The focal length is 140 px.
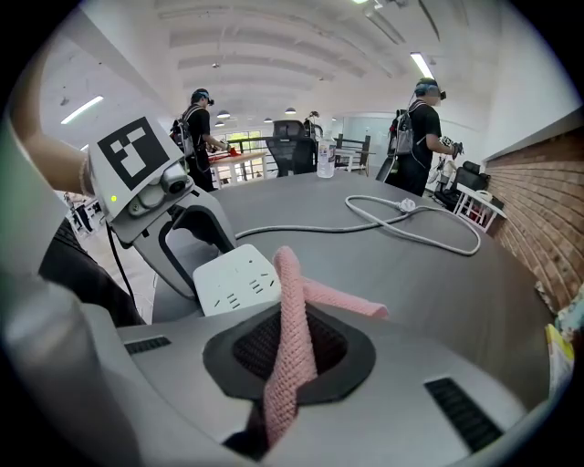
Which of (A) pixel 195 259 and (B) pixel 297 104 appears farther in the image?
(B) pixel 297 104

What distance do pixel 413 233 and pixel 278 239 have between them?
28.6 centimetres

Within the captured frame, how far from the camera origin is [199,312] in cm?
12.5

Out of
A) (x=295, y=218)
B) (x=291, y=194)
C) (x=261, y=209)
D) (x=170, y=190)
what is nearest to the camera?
(x=170, y=190)

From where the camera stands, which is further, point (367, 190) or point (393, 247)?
point (367, 190)

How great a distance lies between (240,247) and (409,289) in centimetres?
23.3

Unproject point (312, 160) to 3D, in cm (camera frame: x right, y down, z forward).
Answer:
(19.9, -75.5, 133.4)

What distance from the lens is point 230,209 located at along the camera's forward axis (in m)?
0.336

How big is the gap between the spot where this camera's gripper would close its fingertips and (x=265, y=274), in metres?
0.041

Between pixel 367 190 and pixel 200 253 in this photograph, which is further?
pixel 367 190

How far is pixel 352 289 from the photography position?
0.153m

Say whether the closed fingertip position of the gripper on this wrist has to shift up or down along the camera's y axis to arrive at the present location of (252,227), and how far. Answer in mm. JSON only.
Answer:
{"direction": "up", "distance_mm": 62}

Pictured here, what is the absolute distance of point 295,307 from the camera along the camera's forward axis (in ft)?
0.269

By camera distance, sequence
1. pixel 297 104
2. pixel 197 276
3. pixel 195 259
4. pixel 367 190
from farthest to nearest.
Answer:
pixel 297 104, pixel 367 190, pixel 195 259, pixel 197 276

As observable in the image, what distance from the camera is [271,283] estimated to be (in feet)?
0.430

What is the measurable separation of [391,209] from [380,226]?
11.9 centimetres

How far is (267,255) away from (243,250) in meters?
0.043

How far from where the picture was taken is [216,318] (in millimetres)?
64

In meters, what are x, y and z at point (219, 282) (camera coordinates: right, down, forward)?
(-0.078, 0.053, 0.130)

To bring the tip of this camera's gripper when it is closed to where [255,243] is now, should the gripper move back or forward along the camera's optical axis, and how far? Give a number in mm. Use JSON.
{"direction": "forward", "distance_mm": 120}

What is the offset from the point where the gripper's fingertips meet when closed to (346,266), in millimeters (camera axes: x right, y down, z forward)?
(81, -4, 76)

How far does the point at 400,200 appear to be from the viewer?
39.3cm

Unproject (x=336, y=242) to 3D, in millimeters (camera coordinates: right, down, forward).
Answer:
(72, 17, 227)

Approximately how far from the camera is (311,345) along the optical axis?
0.224 feet

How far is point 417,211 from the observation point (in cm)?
33.0

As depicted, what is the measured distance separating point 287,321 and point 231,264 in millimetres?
103

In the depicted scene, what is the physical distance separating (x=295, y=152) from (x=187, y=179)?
54.42 inches
